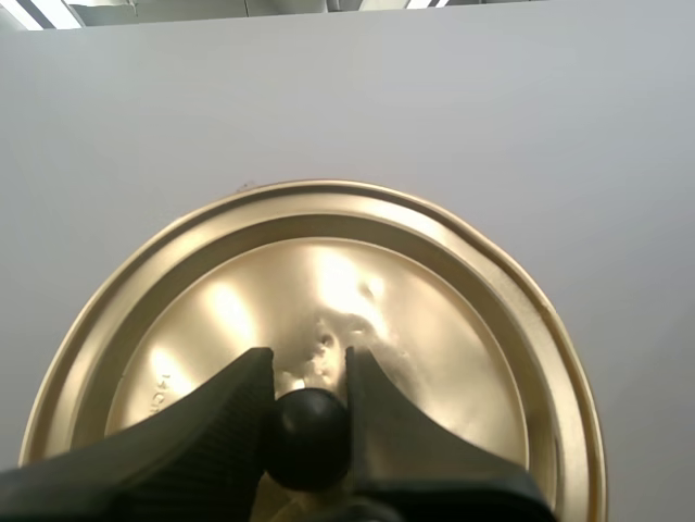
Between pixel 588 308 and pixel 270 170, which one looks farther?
pixel 588 308

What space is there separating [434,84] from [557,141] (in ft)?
0.457

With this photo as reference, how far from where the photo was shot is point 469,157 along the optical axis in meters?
0.395

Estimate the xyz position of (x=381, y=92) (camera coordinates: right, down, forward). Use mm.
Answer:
(23, -146, 369)

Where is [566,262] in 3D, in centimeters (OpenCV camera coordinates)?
(21.7, 0.3, 43.2)

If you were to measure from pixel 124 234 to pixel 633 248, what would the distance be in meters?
0.495

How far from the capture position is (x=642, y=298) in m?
0.454

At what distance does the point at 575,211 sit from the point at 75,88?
0.457 metres

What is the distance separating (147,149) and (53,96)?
7.3 centimetres

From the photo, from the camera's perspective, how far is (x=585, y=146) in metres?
0.422

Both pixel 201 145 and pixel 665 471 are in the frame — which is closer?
pixel 201 145

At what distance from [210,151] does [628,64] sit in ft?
1.365

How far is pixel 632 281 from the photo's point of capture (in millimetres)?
450

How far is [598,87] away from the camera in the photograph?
1.370 feet

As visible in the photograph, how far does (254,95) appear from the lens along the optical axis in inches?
13.61

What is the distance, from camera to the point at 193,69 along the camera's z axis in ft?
1.092

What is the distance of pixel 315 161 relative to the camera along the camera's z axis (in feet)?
1.192

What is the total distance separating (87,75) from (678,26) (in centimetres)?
55.7

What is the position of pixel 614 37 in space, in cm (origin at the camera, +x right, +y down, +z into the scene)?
(25.7, -22.1, 41.5)

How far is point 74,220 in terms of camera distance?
0.326 metres

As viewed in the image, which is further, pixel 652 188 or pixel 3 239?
pixel 652 188
